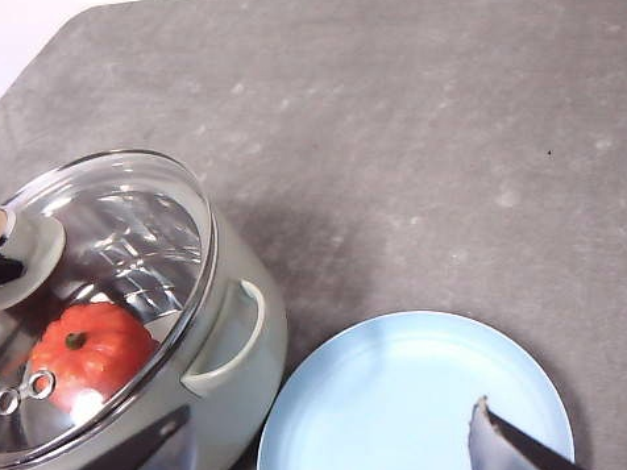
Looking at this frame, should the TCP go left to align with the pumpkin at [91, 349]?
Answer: Yes.
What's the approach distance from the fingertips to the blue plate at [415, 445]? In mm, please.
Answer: 219 mm ahead.
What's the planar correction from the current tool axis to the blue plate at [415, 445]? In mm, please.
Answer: Move the gripper 55 mm to the right and 157 mm down.
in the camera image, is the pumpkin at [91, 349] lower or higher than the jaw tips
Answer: The pumpkin at [91, 349] is higher in the camera image.
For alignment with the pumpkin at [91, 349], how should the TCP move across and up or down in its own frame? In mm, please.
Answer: To center the pumpkin at [91, 349] on the tool axis, the gripper moves 160 mm to the left and 98 mm down.
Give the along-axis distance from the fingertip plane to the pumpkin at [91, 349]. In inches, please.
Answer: That'd be 9.6 in.
